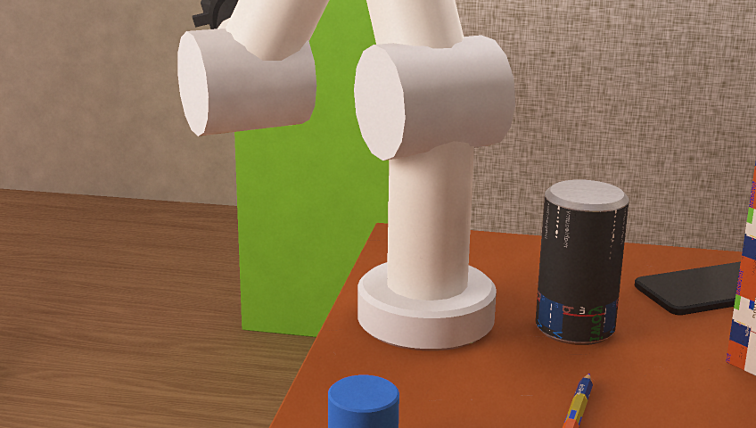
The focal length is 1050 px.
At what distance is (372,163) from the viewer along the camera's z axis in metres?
2.29

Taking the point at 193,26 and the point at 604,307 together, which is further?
the point at 193,26

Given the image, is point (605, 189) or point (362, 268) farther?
point (362, 268)

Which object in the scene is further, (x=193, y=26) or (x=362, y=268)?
(x=193, y=26)

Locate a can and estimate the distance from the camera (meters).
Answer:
[580, 261], 0.819 meters

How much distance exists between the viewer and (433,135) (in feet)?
2.57

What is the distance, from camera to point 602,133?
3.815 ft

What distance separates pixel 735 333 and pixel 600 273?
0.11 m

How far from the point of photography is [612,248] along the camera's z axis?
0.82 meters

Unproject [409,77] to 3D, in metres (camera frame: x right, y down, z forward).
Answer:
(0.023, -0.100, 0.764)

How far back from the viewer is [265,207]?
237.5cm

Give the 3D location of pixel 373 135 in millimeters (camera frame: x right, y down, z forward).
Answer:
(-3, -61, 814)

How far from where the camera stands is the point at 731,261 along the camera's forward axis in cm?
101.4

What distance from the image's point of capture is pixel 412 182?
2.662 ft

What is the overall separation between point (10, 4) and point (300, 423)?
9.149 feet

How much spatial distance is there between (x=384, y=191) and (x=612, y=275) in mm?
1490

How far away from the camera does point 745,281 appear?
2.605 feet

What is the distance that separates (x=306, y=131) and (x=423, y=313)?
4.934 feet
